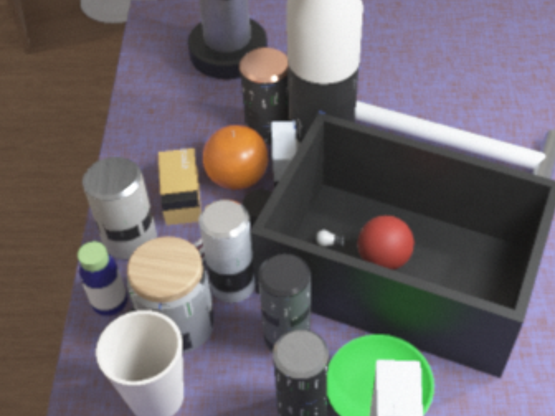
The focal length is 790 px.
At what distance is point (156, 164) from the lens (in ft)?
3.58

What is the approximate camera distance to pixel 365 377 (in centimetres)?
87.1

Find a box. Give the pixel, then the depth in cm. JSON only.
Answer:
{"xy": [179, 187], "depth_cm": 100.2}

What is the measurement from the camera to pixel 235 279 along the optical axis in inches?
35.58

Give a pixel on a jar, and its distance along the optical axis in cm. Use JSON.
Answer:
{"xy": [172, 288], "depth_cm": 81.5}

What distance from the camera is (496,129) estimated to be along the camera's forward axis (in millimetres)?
1113

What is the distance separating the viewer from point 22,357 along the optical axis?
1.75m

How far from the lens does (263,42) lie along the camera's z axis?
1194mm

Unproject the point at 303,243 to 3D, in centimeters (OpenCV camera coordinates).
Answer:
(2.8, 3.8, 84.7)

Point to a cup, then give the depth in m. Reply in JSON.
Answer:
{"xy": [142, 359], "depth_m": 0.859}

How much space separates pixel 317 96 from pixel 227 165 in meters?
0.14

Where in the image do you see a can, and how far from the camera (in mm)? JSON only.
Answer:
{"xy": [265, 91], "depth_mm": 1026}

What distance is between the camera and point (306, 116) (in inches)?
39.58

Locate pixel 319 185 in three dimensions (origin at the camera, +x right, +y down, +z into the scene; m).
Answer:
(0.056, -0.029, 1.039)

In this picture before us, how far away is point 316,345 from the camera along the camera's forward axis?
75.2 centimetres
